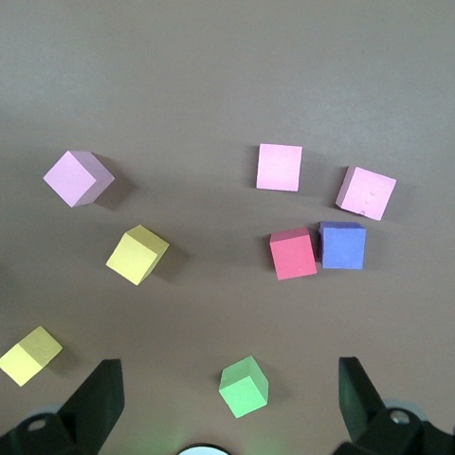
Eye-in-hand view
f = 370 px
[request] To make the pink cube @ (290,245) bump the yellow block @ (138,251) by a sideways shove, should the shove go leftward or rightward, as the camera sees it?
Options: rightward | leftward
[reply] leftward
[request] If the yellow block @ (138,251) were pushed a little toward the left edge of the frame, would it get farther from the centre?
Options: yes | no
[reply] yes
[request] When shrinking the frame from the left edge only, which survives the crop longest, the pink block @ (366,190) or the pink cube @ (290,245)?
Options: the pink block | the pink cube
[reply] the pink block
